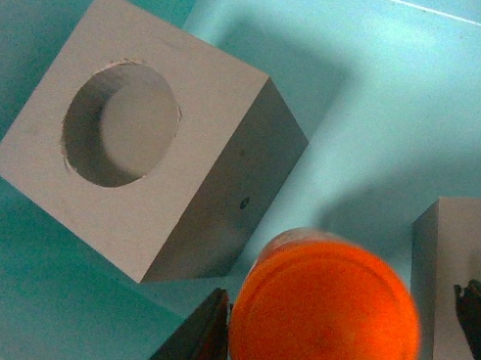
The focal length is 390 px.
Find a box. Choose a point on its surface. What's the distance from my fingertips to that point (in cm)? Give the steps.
Where the fingertips would meet: at (327, 292), depth ≈ 10.0 cm
Box: at (151, 141), depth ≈ 15.9 cm
Forward = object depth - fingertip depth = 15.9 - 10.0 = 5.9 cm
Right of the fingertips ≈ -6.7 cm
Down from the fingertips ≈ -4.9 cm
Straight-line distance = sqrt(forward^2 + right^2 + down^2) = sqrt(5.9^2 + (-6.7)^2 + (-4.9)^2) = 10.2 cm
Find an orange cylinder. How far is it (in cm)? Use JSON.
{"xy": [325, 327], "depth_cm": 8.6}
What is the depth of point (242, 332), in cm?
8.6
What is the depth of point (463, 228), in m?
0.127
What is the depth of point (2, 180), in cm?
17.7
